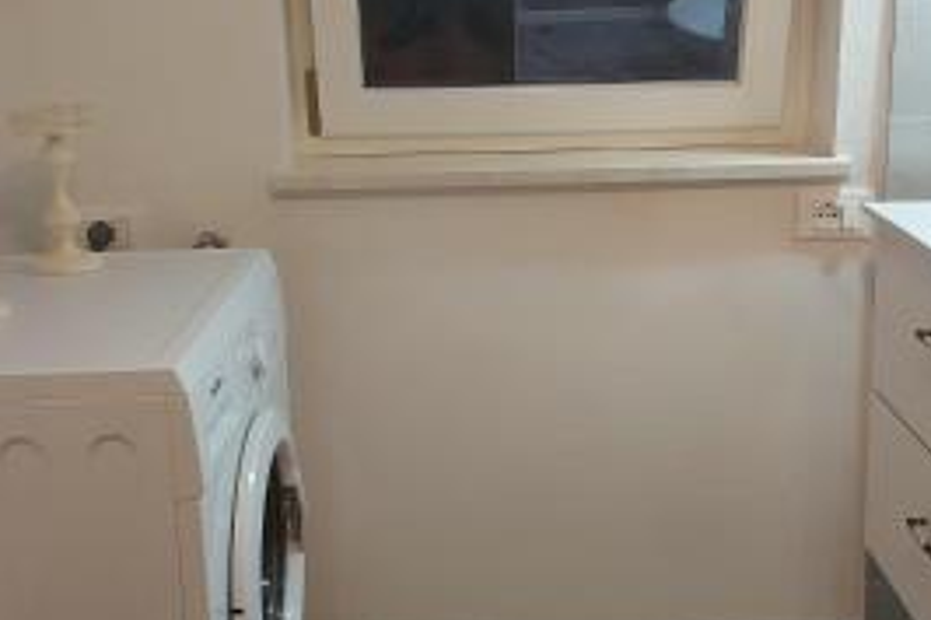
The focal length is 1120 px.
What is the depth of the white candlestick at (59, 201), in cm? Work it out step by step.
Endpoints: (48, 104), (60, 272)
Physical span ≈ 25.2 cm
Span in the image = √((60 - 48)² + (272 - 104)²) = 168 px
Distance = focal length × physical span / span in the image = 1120 × 25.2 / 168 = 168.0 cm
